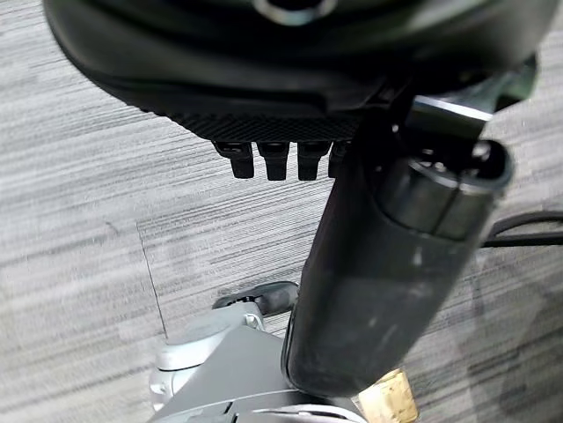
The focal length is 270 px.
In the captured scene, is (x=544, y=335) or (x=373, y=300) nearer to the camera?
(x=373, y=300)

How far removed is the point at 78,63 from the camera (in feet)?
0.162

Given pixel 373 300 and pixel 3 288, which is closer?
pixel 373 300

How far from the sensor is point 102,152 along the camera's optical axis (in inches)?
23.21

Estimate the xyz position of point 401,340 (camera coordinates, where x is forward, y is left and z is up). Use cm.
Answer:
(6.4, -2.5, -2.8)

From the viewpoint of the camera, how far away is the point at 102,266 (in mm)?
569

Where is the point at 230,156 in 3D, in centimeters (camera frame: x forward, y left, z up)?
(13.3, 3.2, 3.3)

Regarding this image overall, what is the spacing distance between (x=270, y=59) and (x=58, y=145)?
755mm

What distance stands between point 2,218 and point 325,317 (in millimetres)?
790

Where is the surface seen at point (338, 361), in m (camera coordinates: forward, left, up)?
(0.075, -0.012, -0.038)

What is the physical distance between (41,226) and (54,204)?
5.2cm

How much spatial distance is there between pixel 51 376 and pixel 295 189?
2.111 ft

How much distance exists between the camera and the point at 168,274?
22.88 inches

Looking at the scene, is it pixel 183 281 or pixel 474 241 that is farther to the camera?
pixel 183 281

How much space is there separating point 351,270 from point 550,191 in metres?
0.929

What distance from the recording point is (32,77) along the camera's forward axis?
58.8 cm

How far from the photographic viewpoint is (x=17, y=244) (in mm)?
554

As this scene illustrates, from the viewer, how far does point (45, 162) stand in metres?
0.574

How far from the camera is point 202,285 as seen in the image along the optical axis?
1.922 feet

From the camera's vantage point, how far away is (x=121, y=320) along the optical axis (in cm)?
56.6

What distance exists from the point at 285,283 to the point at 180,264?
23.2cm
